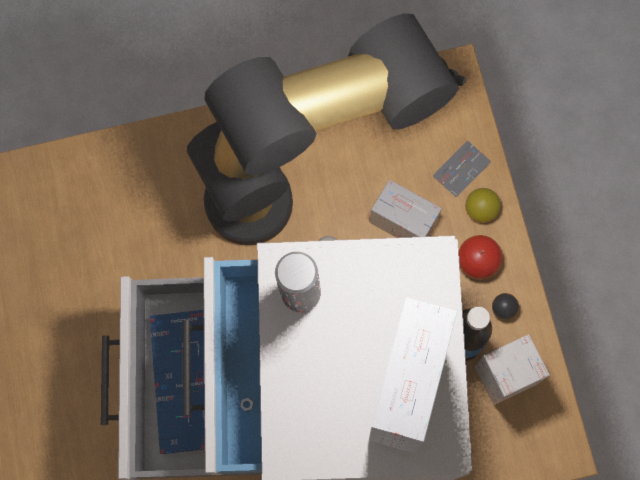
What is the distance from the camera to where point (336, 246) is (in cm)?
149.5

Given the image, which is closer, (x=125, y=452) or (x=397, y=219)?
(x=125, y=452)

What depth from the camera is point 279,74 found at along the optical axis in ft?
4.91

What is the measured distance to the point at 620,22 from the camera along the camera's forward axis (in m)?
2.58

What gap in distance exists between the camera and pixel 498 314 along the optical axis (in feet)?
5.75

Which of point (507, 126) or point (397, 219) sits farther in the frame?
point (507, 126)

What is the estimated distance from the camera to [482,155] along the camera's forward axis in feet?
6.06

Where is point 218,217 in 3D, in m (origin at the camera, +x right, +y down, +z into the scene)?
(-0.164, -0.036, 1.799)

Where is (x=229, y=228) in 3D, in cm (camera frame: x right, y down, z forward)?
(-14.6, -1.9, 179.4)

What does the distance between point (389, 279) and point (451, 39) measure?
48.46 inches

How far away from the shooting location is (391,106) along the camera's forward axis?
1.51 m

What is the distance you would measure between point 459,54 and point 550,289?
73.5cm

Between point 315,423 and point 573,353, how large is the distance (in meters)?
1.10

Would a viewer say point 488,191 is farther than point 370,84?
Yes

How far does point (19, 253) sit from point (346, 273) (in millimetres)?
632

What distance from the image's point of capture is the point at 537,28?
258.0cm

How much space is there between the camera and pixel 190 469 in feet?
5.34
